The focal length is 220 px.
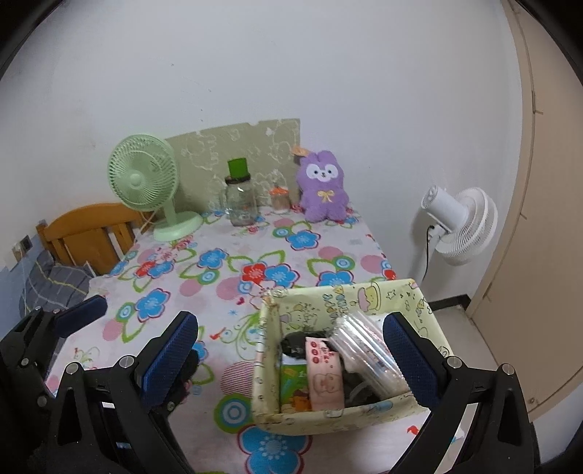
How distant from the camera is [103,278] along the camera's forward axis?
0.605 metres

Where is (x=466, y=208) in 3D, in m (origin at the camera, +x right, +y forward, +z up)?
(0.581, 0.561, 0.135)

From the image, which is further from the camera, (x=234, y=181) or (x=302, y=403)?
(x=234, y=181)

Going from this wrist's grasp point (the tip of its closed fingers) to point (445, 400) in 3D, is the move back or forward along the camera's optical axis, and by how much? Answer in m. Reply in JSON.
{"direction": "back", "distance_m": 0.084}

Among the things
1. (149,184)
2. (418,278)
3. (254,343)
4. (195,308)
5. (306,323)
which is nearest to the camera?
(306,323)

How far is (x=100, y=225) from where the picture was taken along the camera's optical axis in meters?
0.704

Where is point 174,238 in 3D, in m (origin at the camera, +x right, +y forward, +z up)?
(-0.339, 0.598, 0.034)

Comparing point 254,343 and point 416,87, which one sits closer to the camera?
point 254,343

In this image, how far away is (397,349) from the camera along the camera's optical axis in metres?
0.090

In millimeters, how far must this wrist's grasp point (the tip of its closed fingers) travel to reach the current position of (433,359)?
84

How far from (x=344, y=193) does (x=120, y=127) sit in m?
0.810

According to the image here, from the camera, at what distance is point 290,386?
0.220 m

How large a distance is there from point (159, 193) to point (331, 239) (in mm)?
450

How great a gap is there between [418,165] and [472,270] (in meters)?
0.767

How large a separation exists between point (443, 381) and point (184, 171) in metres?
0.797

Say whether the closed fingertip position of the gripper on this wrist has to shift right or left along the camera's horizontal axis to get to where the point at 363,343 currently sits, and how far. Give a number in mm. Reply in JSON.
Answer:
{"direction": "right", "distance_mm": 76}

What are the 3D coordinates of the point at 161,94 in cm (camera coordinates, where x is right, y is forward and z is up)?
(-41.2, 50.7, 49.8)

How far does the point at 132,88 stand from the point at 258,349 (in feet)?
2.829

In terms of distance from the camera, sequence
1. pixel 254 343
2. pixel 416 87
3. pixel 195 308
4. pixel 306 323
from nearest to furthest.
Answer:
pixel 306 323
pixel 254 343
pixel 195 308
pixel 416 87

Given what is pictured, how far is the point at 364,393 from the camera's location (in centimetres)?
19.1

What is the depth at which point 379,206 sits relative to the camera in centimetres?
75.5

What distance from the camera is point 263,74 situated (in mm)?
511

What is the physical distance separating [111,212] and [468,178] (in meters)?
1.457

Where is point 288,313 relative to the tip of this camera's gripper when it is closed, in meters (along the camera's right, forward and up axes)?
(-0.003, 0.147, -0.043)

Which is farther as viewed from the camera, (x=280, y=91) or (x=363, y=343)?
(x=280, y=91)

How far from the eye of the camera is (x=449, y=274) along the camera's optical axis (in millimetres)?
971

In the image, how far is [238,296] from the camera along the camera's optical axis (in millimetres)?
396
